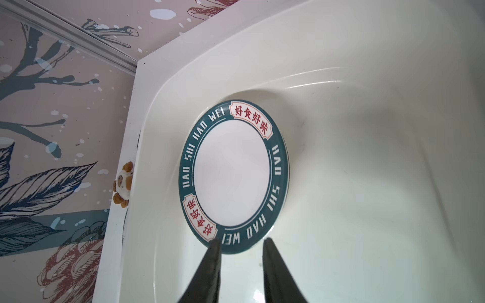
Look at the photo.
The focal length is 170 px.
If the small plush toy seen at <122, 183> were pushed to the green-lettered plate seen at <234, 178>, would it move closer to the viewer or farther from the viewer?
Closer
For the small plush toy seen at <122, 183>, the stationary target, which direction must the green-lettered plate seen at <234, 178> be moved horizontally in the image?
Left
